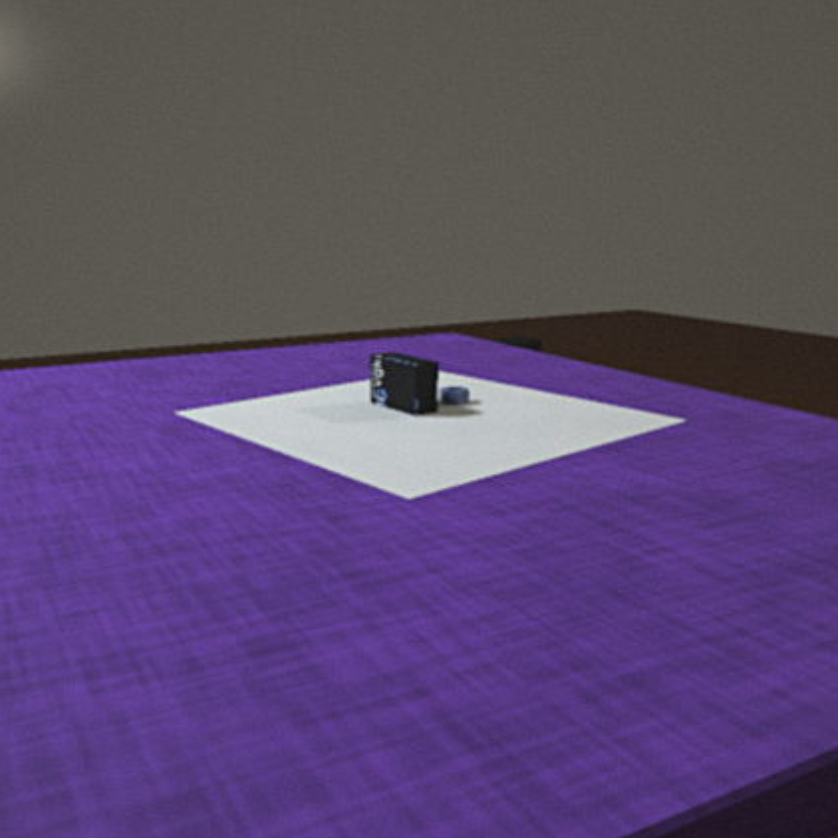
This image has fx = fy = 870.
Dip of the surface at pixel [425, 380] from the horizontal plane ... 90 degrees
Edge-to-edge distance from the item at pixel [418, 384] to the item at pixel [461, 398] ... 20 millimetres
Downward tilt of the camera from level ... 14 degrees
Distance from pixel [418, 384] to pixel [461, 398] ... 51 millimetres
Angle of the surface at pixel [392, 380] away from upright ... 0 degrees
